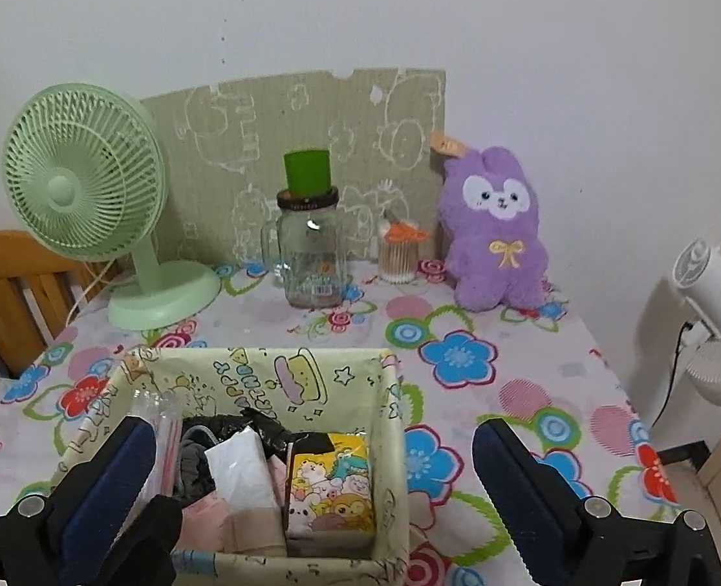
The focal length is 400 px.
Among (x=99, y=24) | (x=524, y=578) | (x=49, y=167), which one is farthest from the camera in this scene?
(x=99, y=24)

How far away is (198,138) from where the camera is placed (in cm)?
52.0

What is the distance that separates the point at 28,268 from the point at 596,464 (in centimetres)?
92.5

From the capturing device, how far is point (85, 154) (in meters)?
0.305

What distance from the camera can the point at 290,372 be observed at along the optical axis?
265 mm

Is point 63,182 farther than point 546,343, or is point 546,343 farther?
point 546,343

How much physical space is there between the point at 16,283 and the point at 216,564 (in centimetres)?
84.7

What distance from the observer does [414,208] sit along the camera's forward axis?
1.889ft

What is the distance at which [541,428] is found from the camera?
1.026 ft

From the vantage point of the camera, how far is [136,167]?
1.112 ft

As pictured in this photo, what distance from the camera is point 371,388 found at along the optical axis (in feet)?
0.889

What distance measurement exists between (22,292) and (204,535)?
79.4cm

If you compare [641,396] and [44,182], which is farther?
[641,396]

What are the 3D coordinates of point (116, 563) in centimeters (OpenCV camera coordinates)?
(-5.6, 6.4, 6.5)

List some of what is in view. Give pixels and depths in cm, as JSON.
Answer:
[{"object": "pale yellow fabric basket", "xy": [393, 436], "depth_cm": 20.0}, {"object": "cartoon-print pack", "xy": [328, 482], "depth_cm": 21.5}]

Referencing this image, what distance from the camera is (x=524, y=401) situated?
343mm

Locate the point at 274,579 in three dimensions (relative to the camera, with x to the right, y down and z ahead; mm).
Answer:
(-33, 120, 133)

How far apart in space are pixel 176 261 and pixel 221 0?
1.329 ft
